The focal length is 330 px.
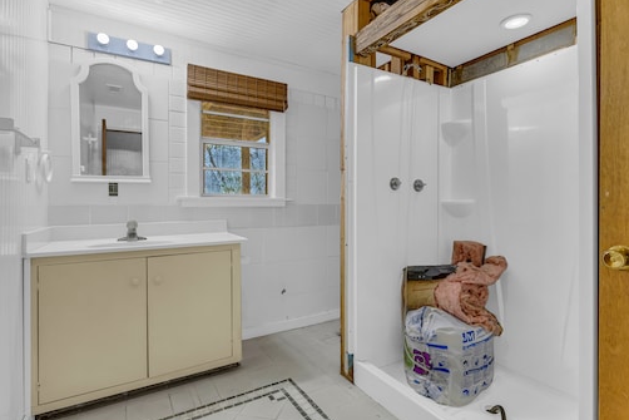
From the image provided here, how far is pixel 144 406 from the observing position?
6.44 ft

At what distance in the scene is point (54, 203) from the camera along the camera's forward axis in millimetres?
2276

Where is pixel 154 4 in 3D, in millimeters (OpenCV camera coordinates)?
(-1006, -1311, 2123)

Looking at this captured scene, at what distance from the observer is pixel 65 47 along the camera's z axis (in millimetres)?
2260

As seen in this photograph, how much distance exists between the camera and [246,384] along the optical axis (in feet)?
7.09

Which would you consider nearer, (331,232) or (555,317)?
(555,317)

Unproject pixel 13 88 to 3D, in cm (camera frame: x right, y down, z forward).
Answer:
(-131, -54, 153)

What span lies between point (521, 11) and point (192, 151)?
2328mm

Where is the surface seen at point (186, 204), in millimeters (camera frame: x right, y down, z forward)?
(-965, -46, 2613)

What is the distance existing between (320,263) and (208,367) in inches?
52.4

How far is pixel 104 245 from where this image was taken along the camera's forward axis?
6.85 feet

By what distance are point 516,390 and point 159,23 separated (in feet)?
10.7

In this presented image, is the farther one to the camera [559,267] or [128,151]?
[128,151]

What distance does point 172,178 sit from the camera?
2588 mm

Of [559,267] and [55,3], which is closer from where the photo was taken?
[559,267]

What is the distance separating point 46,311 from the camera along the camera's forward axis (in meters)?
1.82

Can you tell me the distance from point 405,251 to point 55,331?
1.97 metres

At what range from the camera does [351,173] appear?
203cm

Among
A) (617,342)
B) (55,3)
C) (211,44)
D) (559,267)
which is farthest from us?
(211,44)

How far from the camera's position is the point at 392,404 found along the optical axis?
178cm

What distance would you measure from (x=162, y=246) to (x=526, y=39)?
2517 mm

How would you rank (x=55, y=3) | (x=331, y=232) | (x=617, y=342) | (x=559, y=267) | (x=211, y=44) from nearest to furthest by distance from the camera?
(x=617, y=342) < (x=559, y=267) < (x=55, y=3) < (x=211, y=44) < (x=331, y=232)

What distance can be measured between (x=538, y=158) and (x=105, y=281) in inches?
100
